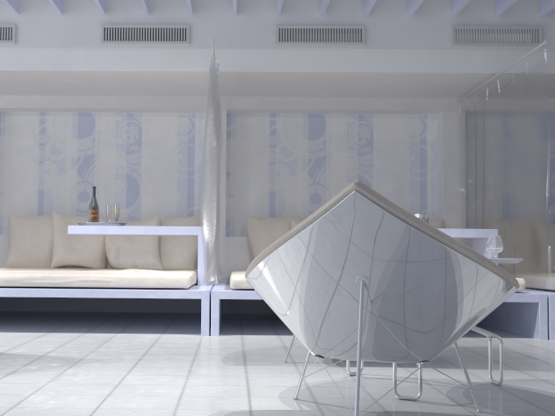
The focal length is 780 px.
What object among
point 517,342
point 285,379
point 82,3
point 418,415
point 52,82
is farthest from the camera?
point 52,82

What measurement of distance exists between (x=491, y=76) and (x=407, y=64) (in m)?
0.72

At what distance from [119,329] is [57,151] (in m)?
2.53

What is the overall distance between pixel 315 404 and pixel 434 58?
4.13m

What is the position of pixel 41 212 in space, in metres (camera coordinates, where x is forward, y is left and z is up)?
(7.26, 2.24, -0.05)

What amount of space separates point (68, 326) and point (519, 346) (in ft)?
10.1

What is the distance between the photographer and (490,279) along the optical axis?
2.36m

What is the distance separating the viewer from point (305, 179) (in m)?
7.42

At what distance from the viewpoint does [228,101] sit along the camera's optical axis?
285 inches

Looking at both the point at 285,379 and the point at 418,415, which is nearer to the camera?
the point at 418,415

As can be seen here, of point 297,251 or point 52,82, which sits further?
point 52,82

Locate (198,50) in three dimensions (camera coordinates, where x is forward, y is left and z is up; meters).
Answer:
(6.23, 0.64, 1.26)

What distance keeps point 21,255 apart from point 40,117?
4.53 feet

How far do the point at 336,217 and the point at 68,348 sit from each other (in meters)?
2.56

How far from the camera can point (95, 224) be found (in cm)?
598

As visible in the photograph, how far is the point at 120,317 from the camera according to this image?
648 cm

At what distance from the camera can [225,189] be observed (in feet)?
23.5

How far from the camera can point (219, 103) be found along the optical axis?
18.3 ft

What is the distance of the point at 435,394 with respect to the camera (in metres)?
3.09

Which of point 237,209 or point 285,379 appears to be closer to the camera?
point 285,379

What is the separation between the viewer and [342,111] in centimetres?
734

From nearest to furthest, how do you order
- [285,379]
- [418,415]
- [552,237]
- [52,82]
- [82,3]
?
[418,415] → [285,379] → [82,3] → [52,82] → [552,237]

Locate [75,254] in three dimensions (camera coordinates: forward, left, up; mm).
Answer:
(6854, 1810, -420)
